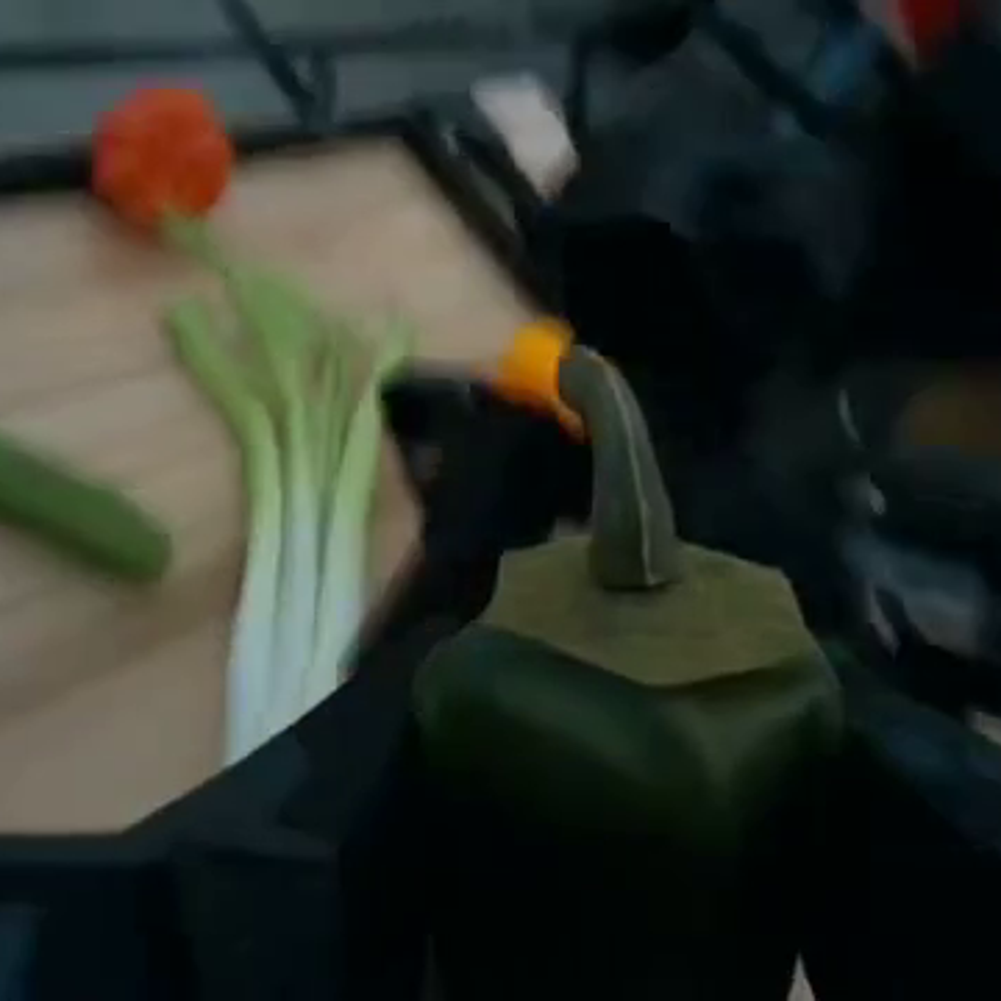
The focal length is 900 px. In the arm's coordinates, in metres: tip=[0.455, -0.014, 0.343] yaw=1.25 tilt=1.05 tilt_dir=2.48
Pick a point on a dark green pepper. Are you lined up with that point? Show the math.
Dark green pepper: at (629, 729)
Spot straight below the gripper: (603, 665)
Offset right in the image ≈ -0.016 m (as if seen from straight overhead; perspective puts the point's pixel right of the landing spot)
Offset up in the image ≈ -0.020 m
Image right, in the arm's axes = (cos(yaw), sin(yaw)) = (cos(1.25), sin(1.25)) = (0.315, 0.949)
Image up, in the arm's axes = (-sin(yaw), cos(yaw)) = (-0.949, 0.315)
Move = offset right * image right + offset up * image up = -0.016 * (0.315, 0.949) + (-0.020) * (-0.949, 0.315) = (0.014, -0.021) m
New position = tip + move = (0.455, -0.014) + (0.014, -0.021) = (0.469, -0.035) m
Length of the move = sqrt(0.014^2 + (-0.021)^2) = 0.025 m
Lined up (within 0.02 m)? 0.025 >= 0.02, so no
